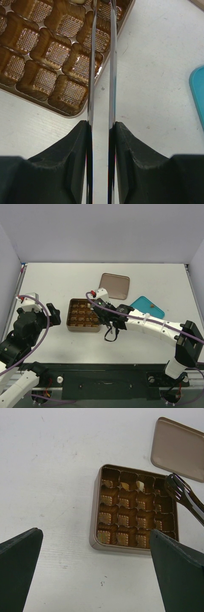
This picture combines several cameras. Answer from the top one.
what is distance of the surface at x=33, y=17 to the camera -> Close to 255 mm.
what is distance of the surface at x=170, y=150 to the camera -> Close to 296 mm.
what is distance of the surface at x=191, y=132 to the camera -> Close to 295 mm.
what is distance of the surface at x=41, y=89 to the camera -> Close to 268 mm.
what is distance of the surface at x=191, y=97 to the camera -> Close to 290 mm.
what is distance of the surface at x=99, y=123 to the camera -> Close to 286 mm.
